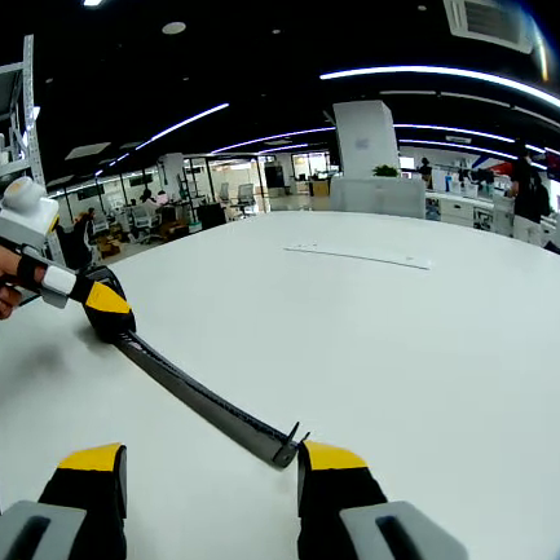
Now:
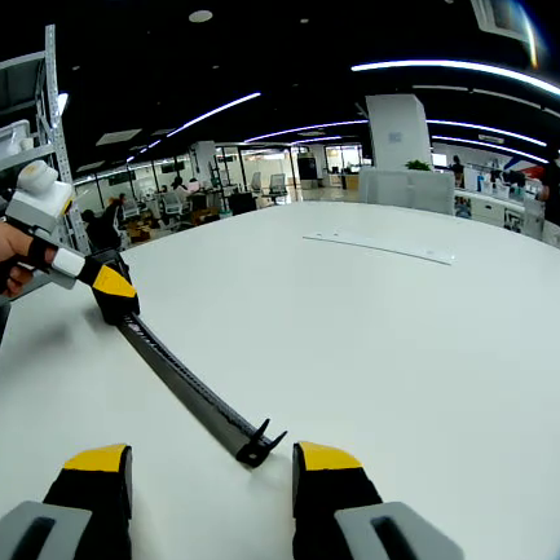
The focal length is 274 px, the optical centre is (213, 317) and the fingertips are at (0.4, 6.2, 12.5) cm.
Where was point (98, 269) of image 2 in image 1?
[91, 286]
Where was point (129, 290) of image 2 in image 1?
[124, 306]
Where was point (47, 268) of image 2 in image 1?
[37, 287]
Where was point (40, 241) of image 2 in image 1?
[29, 259]
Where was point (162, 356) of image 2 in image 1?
[171, 372]
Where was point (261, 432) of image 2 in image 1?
[291, 437]
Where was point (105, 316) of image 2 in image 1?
[99, 334]
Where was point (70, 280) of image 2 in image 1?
[62, 298]
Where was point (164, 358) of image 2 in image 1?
[174, 375]
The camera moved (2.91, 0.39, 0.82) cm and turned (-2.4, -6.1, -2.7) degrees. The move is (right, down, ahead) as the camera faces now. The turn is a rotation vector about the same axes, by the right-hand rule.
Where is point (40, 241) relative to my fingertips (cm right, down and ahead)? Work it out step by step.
In image 1: (29, 259)
Lens distortion: too large to triangulate
Depth by eye ≈ 24.0 cm
Right of the camera ≈ -18.3 cm
Down from the camera ≈ -8.0 cm
Offset = (right, down, depth) - fingertips = (-18.3, -8.0, 24.0) - (0.4, 6.2, 12.5) = (-18.7, -14.2, 11.5) cm
Between the fingers? no
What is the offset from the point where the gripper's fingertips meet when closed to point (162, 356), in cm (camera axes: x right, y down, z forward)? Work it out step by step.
In image 1: (171, 372)
Lens distortion: small
Corrected for the turn = (171, 372) rotated by (2.4, 6.1, 2.7) degrees = (198, 358)
Parallax in x = 198 - 162 = 36 px
Pixels from centre = 198 - 213 = -15 px
Depth = (focal length × move right - pixels from centre × move ahead) / parallax = (274 × 2.91 - (-15) × 0.82) / 36 = (797.34 - (-12.3)) / 36 = 809.64 / 36 = 22.5 cm
Right of the camera = (x - centre x) × depth / focal length = (162 - 213) × 22.5 / 274 = -4.2 cm
Down from the camera = (y - centre y) × depth / focal length = (356 - 317) × 22.5 / 274 = 3.2 cm
Offset = (right, down, depth) - fingertips = (-4.2, 3.2, 22.5) - (0.4, 6.2, 12.5) = (-4.6, -3.0, 10.0) cm
Between the fingers? no
